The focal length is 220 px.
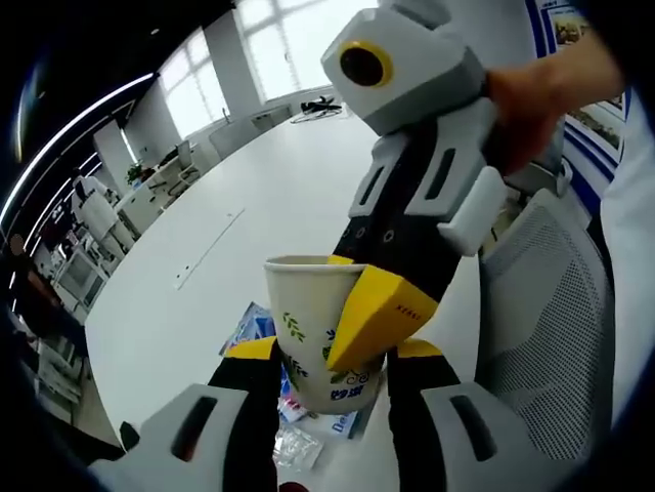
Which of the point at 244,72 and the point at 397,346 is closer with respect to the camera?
the point at 397,346

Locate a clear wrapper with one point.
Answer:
(297, 446)

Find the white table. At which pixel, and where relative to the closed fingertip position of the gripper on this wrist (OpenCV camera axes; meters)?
[194, 265], offset (-0.329, 0.000, 0.313)

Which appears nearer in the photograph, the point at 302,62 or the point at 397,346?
the point at 397,346

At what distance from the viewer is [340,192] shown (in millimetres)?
513

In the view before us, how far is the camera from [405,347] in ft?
0.29

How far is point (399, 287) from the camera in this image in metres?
0.06

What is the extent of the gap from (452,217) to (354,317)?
4.6cm

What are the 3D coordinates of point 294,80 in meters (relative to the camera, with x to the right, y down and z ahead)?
(-0.478, -1.970, 2.010)

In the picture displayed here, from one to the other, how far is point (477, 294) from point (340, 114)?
134.9cm

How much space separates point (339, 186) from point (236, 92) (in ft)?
9.43

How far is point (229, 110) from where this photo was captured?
2.42 m

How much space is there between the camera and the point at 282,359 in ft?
0.33

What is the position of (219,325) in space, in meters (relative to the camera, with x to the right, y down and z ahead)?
(-0.194, 0.136, 0.310)

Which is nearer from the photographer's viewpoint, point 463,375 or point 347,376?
point 347,376

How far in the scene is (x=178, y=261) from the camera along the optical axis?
0.47 metres

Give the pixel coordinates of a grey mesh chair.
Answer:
[548,309]

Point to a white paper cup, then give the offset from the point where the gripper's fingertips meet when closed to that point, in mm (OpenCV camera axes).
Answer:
[306,316], offset (-8, -23, -45)

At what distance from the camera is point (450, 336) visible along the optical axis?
229 millimetres

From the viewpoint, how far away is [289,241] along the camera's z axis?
0.42 metres

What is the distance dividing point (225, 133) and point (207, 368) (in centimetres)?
177.4
